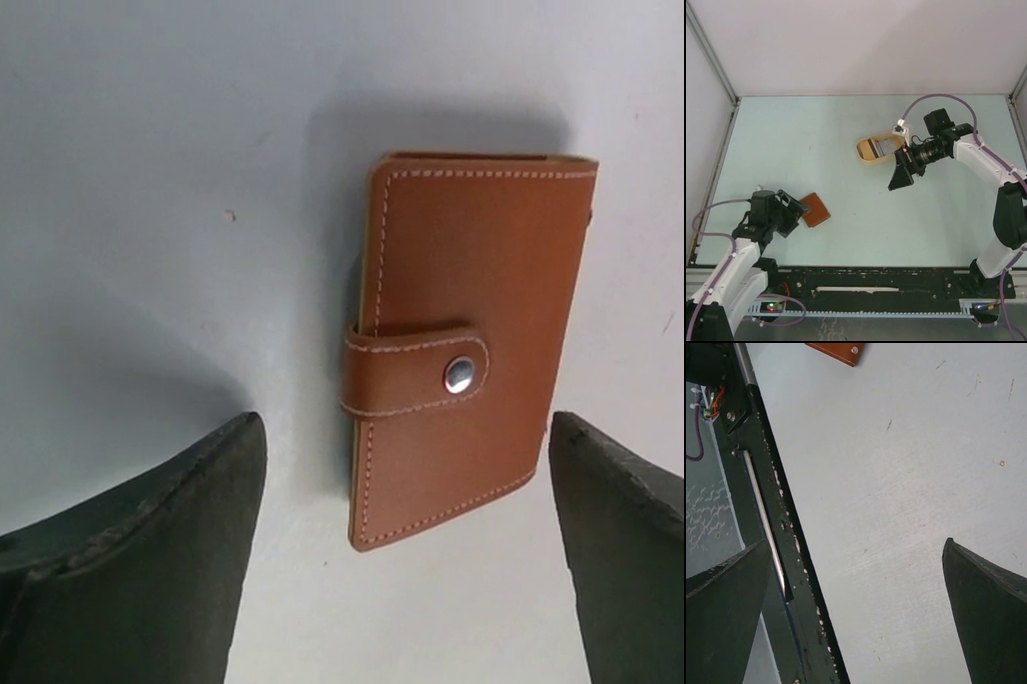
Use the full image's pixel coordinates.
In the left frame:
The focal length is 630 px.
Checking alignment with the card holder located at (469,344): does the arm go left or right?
right
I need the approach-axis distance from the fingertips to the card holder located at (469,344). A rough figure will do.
2 cm
